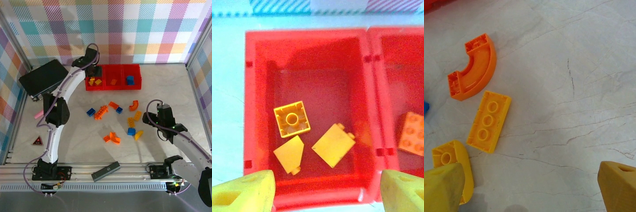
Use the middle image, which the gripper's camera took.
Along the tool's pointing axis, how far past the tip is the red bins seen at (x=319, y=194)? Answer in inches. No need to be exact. Approx. 2 in.
